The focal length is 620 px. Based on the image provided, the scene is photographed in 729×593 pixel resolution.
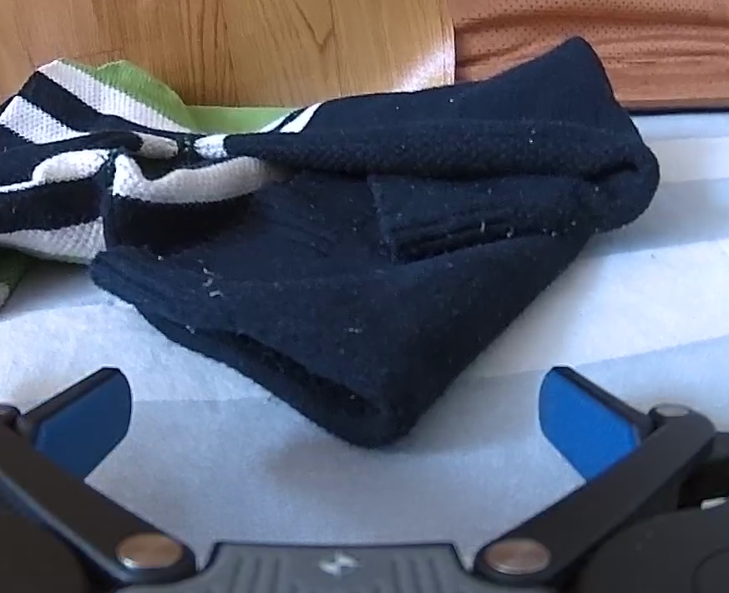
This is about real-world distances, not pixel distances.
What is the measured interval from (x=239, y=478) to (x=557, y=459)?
0.274ft

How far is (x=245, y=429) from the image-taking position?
0.175 m

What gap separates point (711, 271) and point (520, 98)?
0.378 feet

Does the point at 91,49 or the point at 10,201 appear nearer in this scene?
the point at 10,201

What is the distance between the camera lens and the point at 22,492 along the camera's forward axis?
0.065 m

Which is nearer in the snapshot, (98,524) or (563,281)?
(98,524)

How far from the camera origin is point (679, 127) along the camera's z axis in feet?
1.142

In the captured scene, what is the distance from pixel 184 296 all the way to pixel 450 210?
0.099 meters

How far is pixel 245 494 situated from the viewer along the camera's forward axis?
15.4cm

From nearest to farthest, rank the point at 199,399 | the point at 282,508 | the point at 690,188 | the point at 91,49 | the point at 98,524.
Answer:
the point at 98,524, the point at 282,508, the point at 199,399, the point at 690,188, the point at 91,49

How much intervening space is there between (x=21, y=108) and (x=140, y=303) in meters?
0.216

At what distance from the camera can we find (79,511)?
0.064 m

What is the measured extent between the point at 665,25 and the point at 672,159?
0.809ft

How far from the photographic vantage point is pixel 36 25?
428 mm

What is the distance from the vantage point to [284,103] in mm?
493

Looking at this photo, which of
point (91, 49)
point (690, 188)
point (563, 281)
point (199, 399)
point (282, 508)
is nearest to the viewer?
point (282, 508)

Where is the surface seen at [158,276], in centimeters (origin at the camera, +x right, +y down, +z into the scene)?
(-6.6, -0.6, 19.0)

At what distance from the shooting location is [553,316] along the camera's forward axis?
0.668ft

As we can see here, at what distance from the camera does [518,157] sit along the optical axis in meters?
0.225

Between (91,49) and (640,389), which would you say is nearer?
(640,389)

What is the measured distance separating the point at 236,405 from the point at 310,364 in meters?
0.038

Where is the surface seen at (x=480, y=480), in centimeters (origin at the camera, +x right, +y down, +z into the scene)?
(3.0, 4.7, 15.2)

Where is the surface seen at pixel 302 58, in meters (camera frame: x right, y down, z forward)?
(-0.049, -0.192, 0.473)
